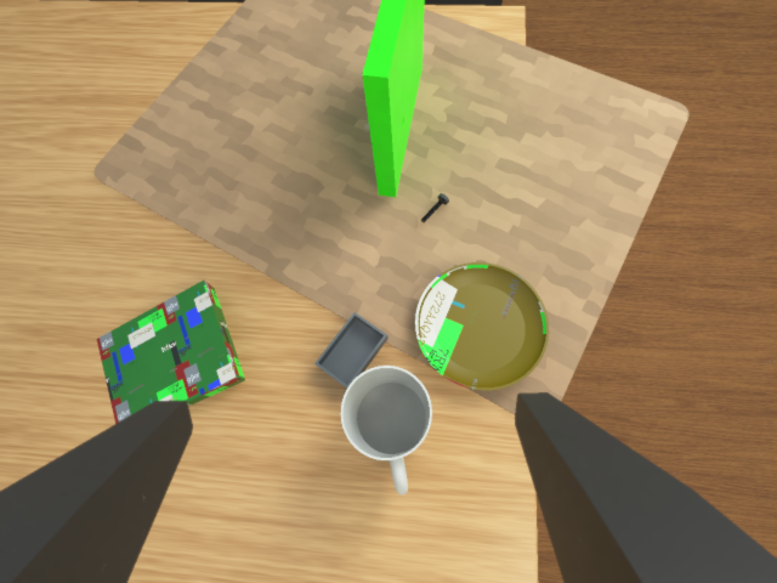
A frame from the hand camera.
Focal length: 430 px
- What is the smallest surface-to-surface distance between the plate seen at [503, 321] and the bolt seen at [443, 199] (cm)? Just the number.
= 6.7
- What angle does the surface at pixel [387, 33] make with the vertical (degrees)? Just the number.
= 90
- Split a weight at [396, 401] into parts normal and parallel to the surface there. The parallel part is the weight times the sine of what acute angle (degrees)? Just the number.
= 0
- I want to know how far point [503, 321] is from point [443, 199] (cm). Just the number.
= 15.5
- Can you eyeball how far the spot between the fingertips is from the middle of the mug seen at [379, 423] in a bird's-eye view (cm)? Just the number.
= 1.6
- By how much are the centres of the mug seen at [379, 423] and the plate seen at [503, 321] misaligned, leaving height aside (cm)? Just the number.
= 13.0
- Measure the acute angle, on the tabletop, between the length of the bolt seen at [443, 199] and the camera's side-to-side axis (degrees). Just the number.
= 48
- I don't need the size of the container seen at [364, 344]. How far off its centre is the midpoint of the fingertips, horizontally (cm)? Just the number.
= 9.3
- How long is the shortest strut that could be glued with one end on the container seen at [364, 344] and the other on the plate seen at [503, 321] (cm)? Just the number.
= 2.9
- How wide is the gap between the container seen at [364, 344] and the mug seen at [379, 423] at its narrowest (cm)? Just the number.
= 1.3
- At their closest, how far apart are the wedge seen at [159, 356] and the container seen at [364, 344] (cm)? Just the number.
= 7.8
